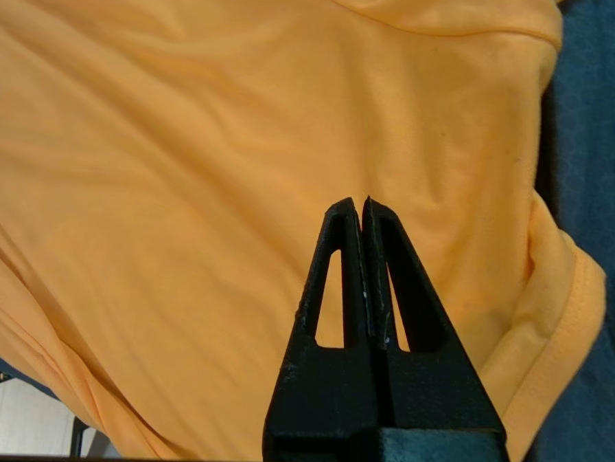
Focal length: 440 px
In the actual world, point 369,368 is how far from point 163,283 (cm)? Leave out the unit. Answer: 20.2
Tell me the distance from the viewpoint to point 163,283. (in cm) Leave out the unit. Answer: 26.1
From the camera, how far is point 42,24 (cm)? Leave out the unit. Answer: 28.5
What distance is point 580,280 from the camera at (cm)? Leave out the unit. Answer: 16.3
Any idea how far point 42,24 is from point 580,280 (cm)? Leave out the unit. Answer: 33.4
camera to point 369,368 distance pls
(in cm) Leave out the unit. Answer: 8.3
